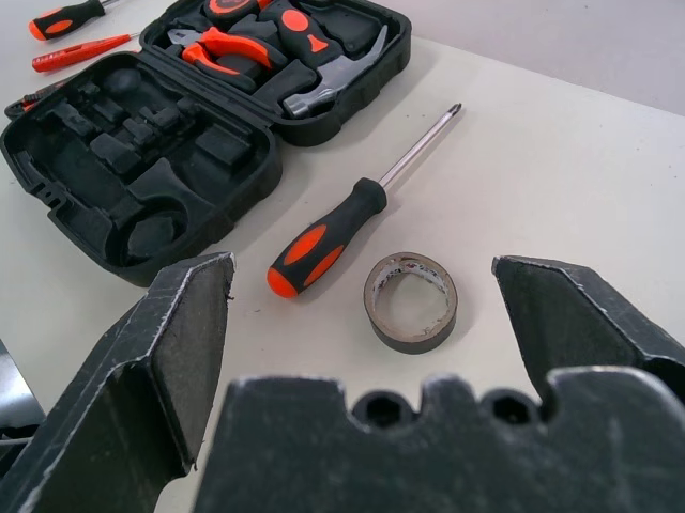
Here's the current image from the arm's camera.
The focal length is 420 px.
Pixel <461, 324> has a depth from the camera of 22.2cm.
The tape roll at <412, 302> has a depth from the camera of 23.4cm.
Pixel <269, 397> has a depth from the camera of 5.2cm.
Pixel <128, 278> has a depth from the camera of 26.2cm.
Pixel <562, 39> has a depth from the camera of 32.1cm.
Pixel <456, 130> has a depth from the camera of 29.4cm.
Pixel <432, 175> has a depth from the camera of 27.8cm.
